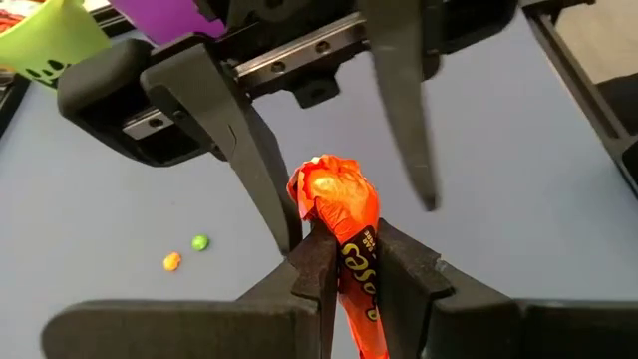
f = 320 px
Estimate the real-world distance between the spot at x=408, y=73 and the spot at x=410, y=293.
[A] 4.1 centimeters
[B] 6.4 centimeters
B
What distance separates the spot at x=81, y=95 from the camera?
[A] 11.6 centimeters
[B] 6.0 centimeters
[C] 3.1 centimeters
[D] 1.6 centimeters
A
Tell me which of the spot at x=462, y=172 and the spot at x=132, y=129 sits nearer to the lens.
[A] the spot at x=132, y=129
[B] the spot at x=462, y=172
A
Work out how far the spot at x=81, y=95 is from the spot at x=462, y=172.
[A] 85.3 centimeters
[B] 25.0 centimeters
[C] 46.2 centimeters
B
